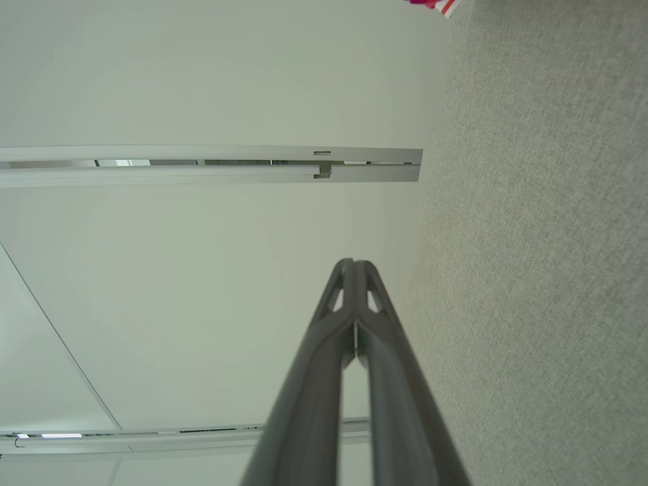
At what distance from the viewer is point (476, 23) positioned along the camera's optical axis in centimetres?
24.6

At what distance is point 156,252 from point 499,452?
80.1 cm

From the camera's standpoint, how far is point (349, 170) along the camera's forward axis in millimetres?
728

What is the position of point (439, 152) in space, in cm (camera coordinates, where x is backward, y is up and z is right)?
(-32.3, 8.9, 11.4)

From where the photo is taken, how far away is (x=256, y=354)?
100.6 cm

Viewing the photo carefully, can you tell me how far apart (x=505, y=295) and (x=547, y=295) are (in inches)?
1.52

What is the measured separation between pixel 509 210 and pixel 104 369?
1.191 metres

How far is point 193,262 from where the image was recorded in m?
0.834

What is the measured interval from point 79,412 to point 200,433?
39.8 centimetres

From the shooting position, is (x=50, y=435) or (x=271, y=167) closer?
(x=271, y=167)

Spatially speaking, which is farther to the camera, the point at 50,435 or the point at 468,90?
the point at 50,435

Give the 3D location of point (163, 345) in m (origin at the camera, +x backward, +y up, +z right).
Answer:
(-0.973, -0.292, -0.454)

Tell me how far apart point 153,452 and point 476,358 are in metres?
1.347

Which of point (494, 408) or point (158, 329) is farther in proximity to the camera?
point (158, 329)

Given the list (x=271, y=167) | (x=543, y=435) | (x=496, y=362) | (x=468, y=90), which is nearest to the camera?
(x=543, y=435)

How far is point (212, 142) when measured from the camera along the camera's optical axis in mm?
695

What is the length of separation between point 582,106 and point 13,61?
0.879 meters

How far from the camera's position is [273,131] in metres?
0.684

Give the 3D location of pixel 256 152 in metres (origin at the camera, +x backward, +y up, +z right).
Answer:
(-0.705, 0.187, -0.139)

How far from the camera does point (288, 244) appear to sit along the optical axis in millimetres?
819

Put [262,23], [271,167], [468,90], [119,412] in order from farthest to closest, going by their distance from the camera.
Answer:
[119,412] → [271,167] → [262,23] → [468,90]

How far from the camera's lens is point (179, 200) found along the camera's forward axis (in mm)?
752

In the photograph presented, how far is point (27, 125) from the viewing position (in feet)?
2.218
